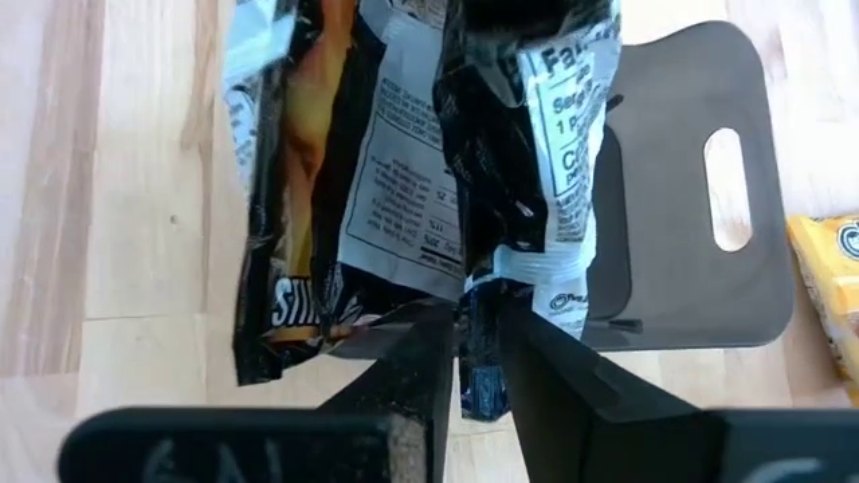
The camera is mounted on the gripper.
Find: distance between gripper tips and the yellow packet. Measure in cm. 28 cm
